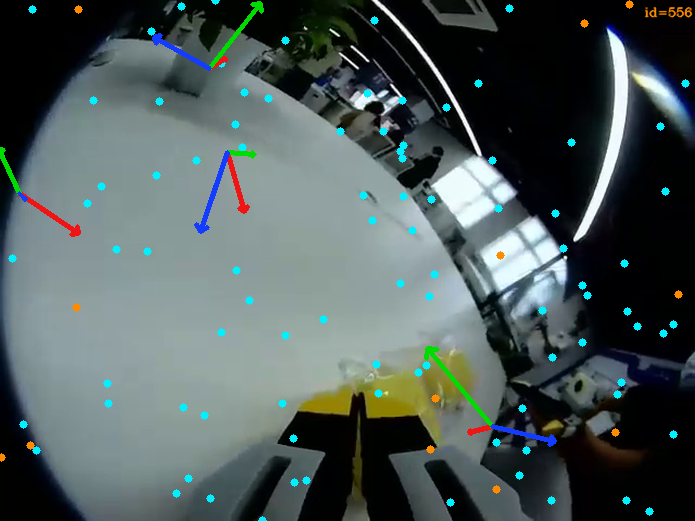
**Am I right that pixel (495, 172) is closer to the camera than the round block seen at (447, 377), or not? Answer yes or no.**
No.

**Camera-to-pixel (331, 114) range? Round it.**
Around 10 ft.

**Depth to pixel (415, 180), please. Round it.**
Around 10 ft.

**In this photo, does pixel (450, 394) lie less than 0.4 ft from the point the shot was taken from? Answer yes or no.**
No.

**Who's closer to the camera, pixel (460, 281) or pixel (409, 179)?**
Pixel (460, 281).

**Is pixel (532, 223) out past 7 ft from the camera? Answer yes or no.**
Yes.

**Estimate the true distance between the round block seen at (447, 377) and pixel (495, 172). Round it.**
Around 18 ft.

